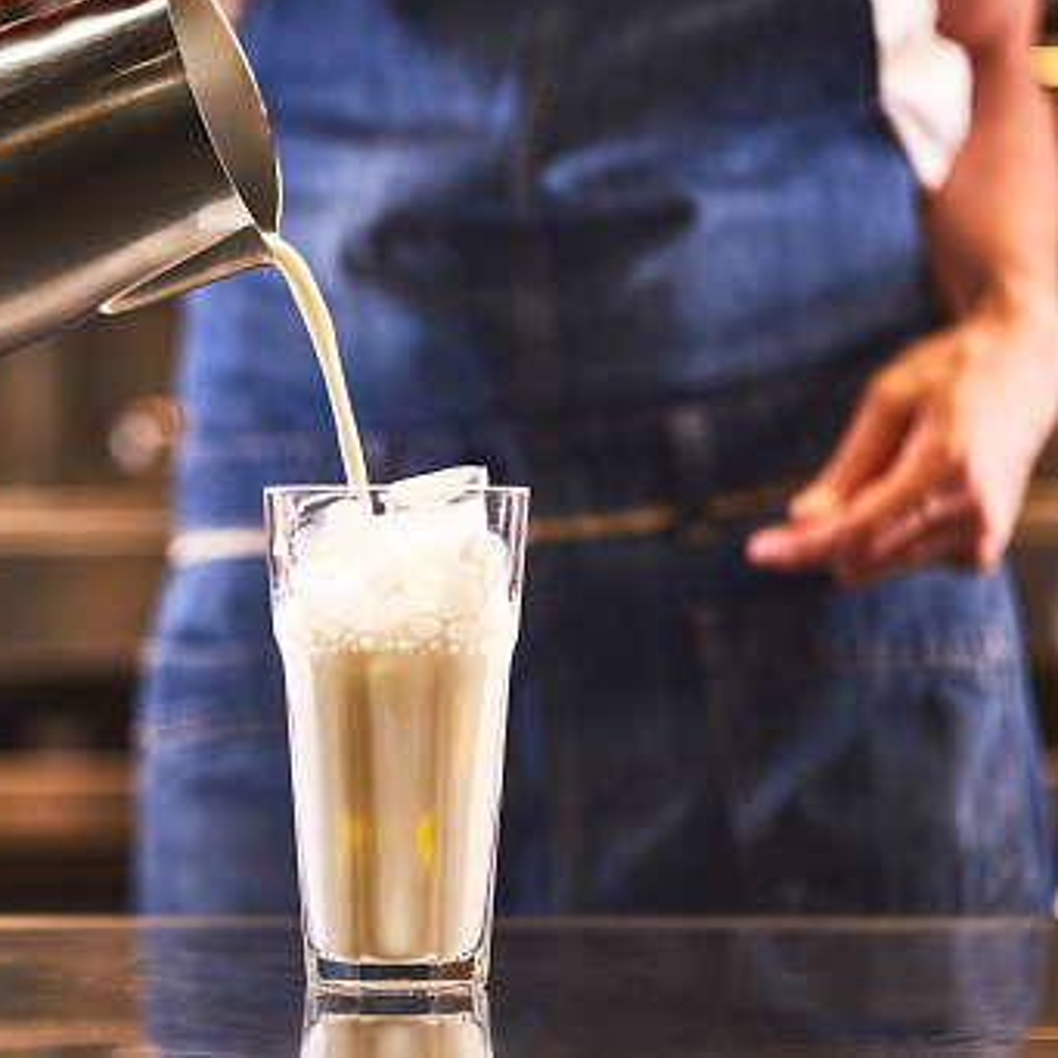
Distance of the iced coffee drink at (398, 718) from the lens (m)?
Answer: I'd say 1.064 m.
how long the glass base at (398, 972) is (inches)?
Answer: around 2.2 in
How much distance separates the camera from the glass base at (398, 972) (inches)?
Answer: Its depth is about 41.9 in.
